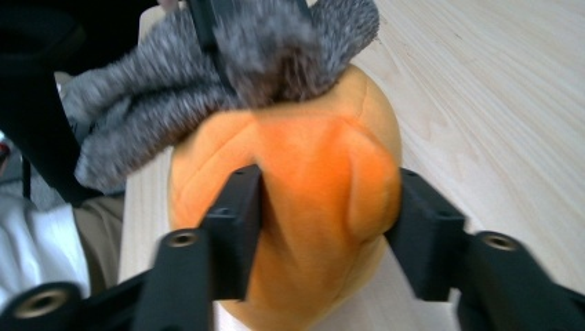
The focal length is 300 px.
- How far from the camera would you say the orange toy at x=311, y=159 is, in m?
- 0.102m
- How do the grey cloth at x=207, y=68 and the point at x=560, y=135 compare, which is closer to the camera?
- The grey cloth at x=207, y=68
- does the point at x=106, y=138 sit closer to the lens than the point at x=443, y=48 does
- Yes
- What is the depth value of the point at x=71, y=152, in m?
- 0.399m
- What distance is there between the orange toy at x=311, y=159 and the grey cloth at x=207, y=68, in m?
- 0.054m
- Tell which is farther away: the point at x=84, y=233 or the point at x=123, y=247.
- The point at x=84, y=233
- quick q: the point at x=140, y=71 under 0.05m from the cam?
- No
